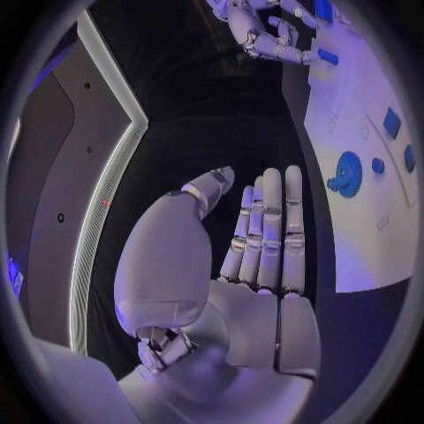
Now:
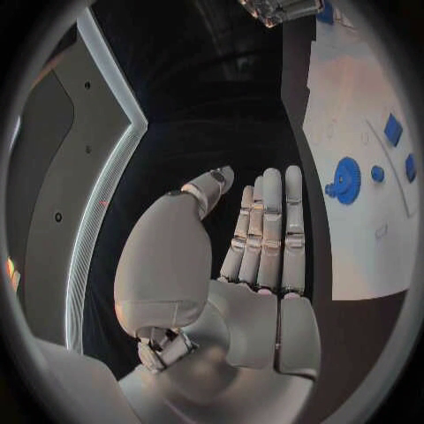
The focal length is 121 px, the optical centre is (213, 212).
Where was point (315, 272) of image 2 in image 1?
[319, 264]
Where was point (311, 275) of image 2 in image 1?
[314, 267]
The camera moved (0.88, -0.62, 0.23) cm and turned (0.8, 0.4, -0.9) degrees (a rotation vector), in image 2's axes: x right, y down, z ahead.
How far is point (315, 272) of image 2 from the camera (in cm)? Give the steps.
Same point in image 1: (319, 264)
Lens distortion: too large to triangulate
Estimated depth ~ 22.4 cm
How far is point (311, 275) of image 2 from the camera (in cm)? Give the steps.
Same point in image 1: (314, 267)
Lens distortion: too large to triangulate
Estimated depth ~ 23.6 cm
